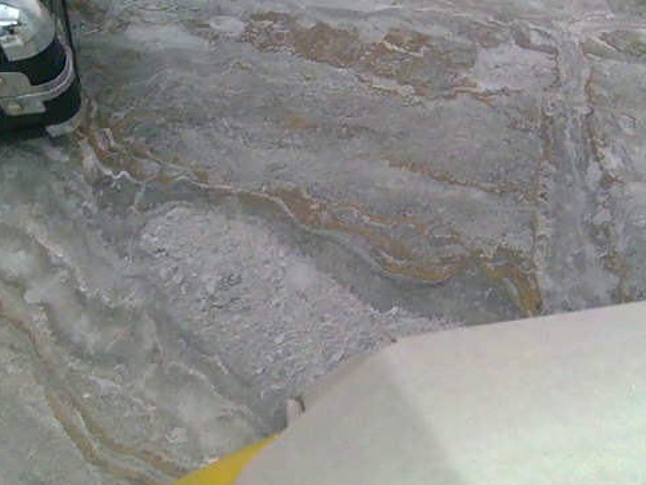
closer: pixel [342, 22] or pixel [104, 306]: pixel [104, 306]
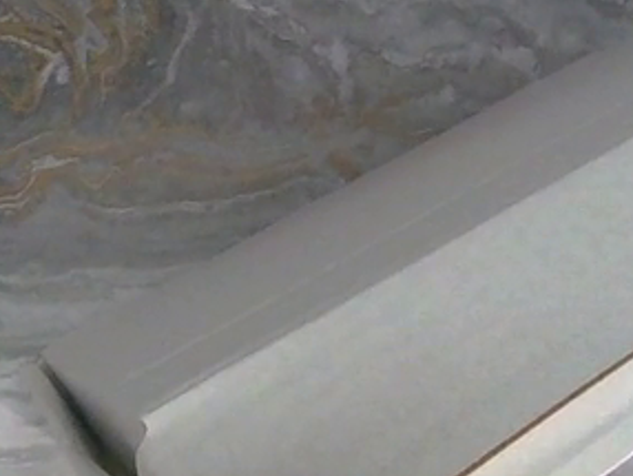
closer: pixel [233, 189] or pixel [598, 260]: pixel [598, 260]
